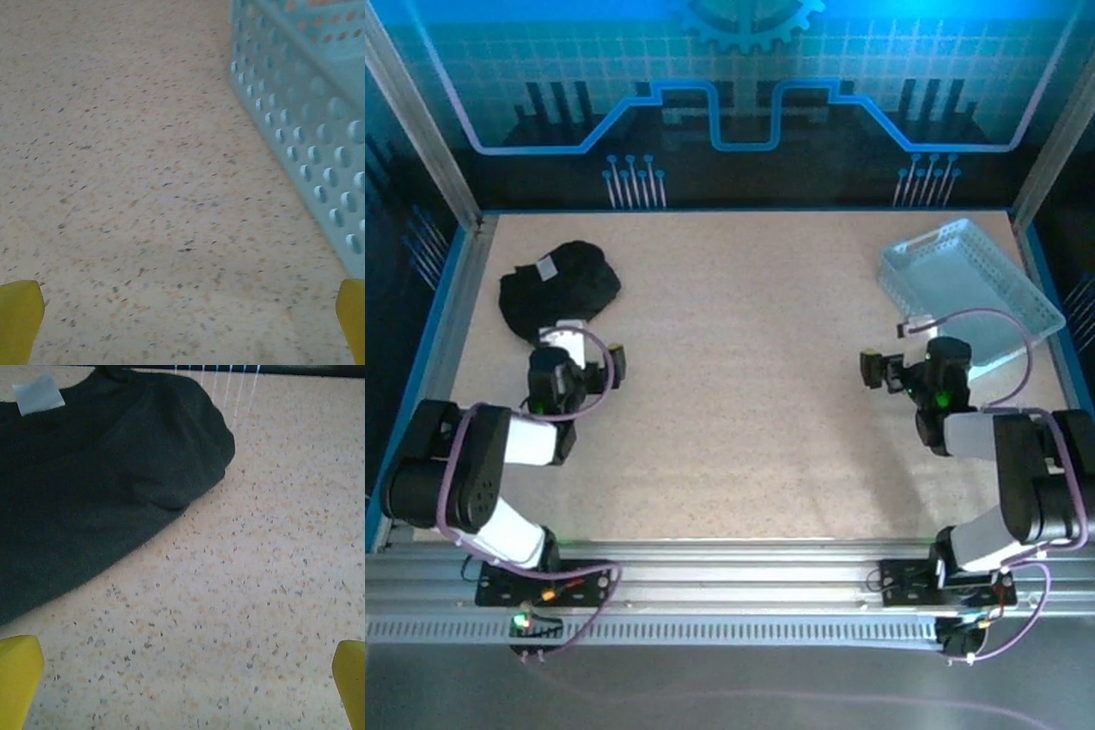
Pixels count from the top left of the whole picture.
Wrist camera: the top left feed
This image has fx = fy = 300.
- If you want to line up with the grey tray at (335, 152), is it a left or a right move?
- right
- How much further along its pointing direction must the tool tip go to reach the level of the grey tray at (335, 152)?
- 60 mm
